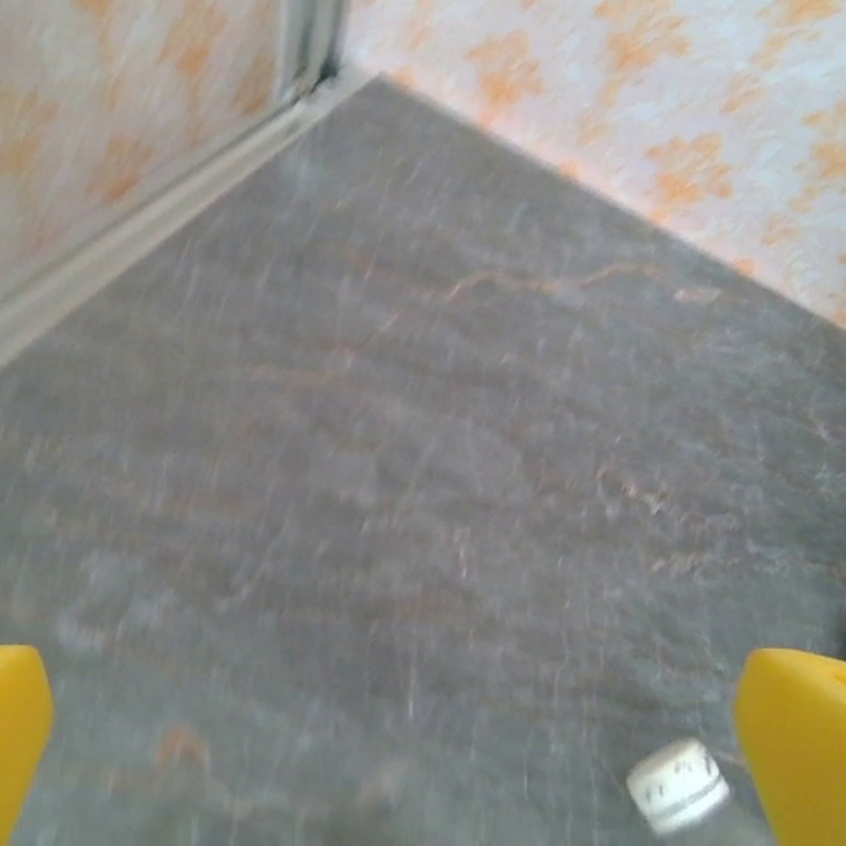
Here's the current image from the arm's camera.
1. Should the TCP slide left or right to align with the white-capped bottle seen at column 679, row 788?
right
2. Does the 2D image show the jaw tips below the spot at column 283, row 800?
no
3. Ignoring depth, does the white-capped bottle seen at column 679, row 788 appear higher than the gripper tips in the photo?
no
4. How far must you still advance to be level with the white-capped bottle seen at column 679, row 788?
8.9 centimetres
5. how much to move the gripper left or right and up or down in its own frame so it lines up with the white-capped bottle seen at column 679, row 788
right: 9.9 centimetres; down: 14.2 centimetres
